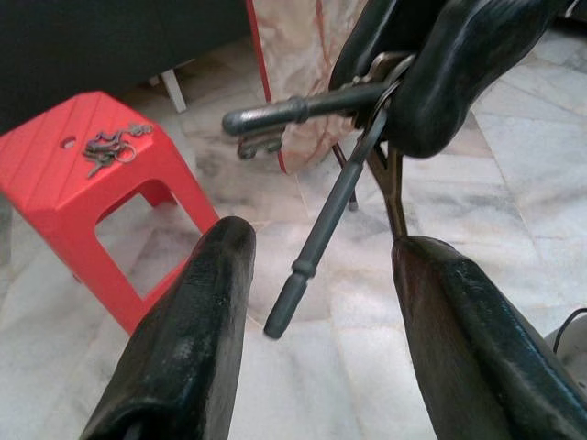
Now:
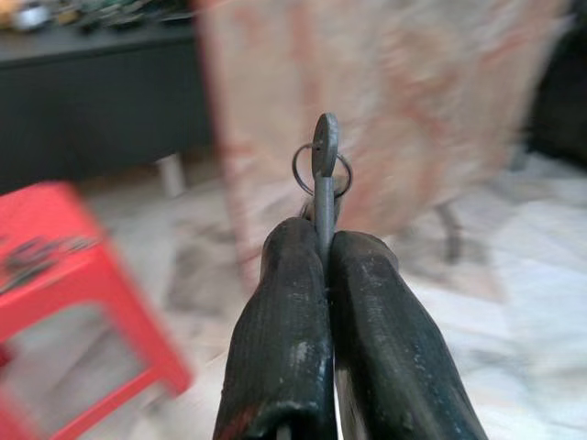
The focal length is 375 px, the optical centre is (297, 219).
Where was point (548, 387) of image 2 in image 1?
[532, 213]
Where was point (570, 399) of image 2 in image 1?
[550, 218]
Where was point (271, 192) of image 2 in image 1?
[293, 63]
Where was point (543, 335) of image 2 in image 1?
[527, 176]
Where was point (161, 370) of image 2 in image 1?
hidden
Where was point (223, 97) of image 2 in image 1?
out of view
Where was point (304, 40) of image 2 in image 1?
out of view
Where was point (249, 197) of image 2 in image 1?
[276, 68]
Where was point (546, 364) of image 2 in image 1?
[530, 197]
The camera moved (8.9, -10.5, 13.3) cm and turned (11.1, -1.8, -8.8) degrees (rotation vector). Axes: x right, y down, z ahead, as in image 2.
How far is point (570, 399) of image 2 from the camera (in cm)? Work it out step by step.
Match in image 1: (550, 218)
Lens distortion: small
With the camera's turn undone = (550, 218) rotated by (-11.1, 1.8, 8.8) degrees = (567, 334)
Disparity in y = 334 - 399 = -65 px
Pixels from centre = 334 - 219 = 115 px
Depth = (focal length * move down - pixels from centre * move ahead) / disparity = (375 * (-10.5) - 115 * 13.3) / (-65) = (-3937.5 - 1529.5) / (-65) = -5467 / (-65) = 84.1 cm
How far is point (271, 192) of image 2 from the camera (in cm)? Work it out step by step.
Match in image 1: (293, 63)
Lens distortion: small
With the camera's turn undone = (293, 63) rotated by (-11.1, 1.8, 8.8) degrees = (322, 144)
Disparity in x = 322 - 271 = 51 px
Pixels from centre = 322 - 297 = 25 px
Depth = (focal length * move right - pixels from centre * move ahead) / disparity = (375 * 8.9 - 25 * 13.3) / 51 = (3337.5 - 332.5) / 51 = 3005 / 51 = 58.9 cm
